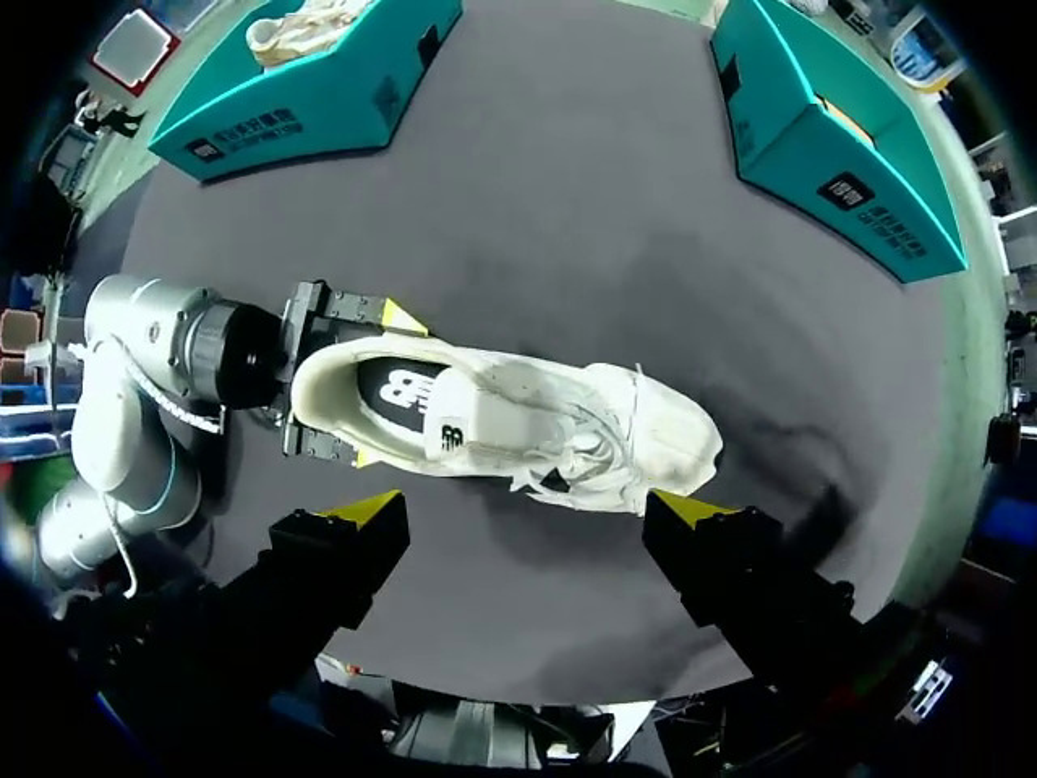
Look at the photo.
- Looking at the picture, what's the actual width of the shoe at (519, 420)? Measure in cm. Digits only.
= 6.9
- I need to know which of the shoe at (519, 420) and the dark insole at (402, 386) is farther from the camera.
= dark insole
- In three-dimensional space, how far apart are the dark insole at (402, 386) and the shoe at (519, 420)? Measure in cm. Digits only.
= 9.7
